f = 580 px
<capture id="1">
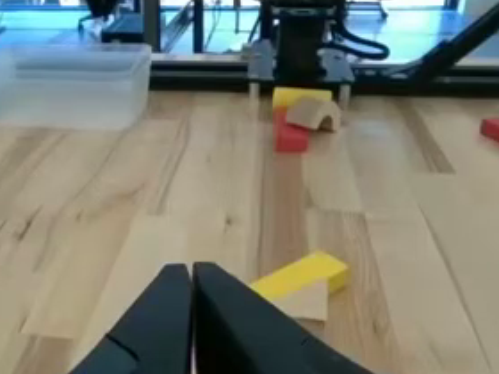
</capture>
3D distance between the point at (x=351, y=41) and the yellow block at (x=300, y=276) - 55.7 centimetres
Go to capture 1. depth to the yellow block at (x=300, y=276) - 36.5 centimetres
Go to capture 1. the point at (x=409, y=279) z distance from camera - 39.9 centimetres
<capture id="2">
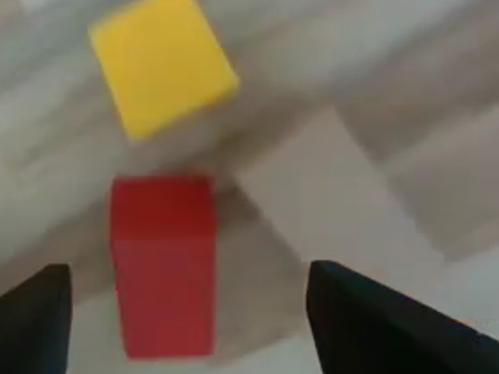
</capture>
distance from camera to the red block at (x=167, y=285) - 16.3 centimetres
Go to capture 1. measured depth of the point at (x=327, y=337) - 34.2 centimetres
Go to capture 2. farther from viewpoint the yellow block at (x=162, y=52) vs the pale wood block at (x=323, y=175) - the pale wood block
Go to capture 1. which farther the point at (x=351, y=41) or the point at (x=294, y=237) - the point at (x=351, y=41)
